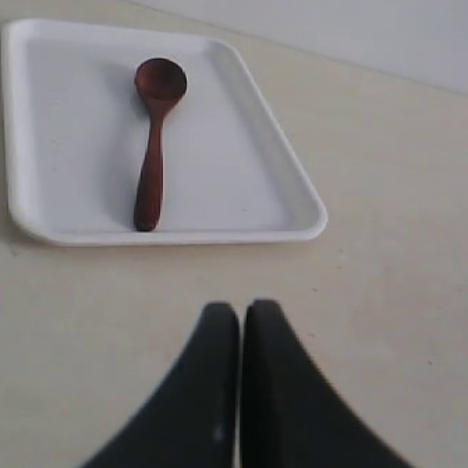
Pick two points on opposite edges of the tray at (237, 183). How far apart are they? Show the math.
Actual size ≈ 19.8 cm
Opposite edges: (6, 132), (282, 132)
Size in the image = 282 − 6 = 276 px
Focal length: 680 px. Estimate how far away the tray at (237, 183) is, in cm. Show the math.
Distance = focal length × actual size ÷ size in the image = 680 × 19.8 ÷ 276 = 48.8 cm
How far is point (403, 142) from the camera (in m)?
0.58
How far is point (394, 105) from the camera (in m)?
0.64
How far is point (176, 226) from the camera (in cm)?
41.7
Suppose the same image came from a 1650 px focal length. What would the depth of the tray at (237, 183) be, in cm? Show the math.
Distance = focal length × actual size ÷ size in the image = 1650 × 19.8 ÷ 276 = 118.4 cm
